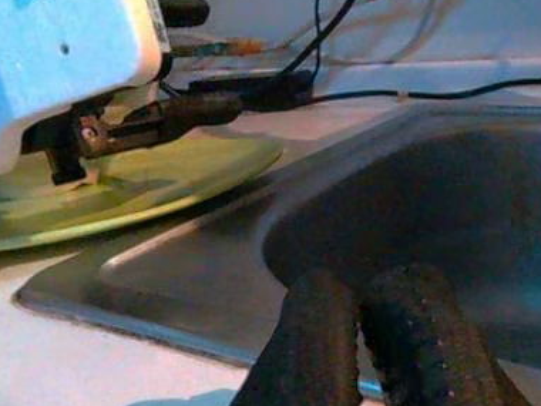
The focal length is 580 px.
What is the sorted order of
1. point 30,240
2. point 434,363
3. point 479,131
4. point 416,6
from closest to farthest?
point 434,363 < point 30,240 < point 479,131 < point 416,6

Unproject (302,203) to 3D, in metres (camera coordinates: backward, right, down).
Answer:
(-0.294, 0.016, 0.001)

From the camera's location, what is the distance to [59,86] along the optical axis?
192 mm

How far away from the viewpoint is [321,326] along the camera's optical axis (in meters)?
0.08

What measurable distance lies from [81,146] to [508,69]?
1.308 ft

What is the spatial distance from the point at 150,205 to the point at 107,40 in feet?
0.30

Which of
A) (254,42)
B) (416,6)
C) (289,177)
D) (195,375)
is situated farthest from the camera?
(254,42)

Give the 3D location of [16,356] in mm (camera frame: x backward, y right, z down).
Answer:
(-176, -76, 46)

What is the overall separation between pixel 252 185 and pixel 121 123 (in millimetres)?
75

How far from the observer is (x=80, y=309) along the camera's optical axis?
191 millimetres

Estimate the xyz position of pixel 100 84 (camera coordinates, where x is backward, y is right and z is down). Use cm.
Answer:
(-18.8, -5.3, -3.6)

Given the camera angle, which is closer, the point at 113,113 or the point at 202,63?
the point at 113,113

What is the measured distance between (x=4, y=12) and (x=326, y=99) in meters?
0.44

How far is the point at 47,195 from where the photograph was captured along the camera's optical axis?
0.31 metres

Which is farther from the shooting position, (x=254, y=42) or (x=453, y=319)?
(x=254, y=42)

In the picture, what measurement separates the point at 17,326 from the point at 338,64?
1.581 feet

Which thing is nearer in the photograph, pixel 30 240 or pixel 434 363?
pixel 434 363

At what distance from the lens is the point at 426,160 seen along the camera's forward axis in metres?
0.42

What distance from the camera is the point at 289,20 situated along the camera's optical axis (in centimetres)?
63.0

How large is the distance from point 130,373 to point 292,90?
48.9cm

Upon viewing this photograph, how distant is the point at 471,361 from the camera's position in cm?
6.7

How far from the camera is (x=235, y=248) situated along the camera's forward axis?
23.1 cm

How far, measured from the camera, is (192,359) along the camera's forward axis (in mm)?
159
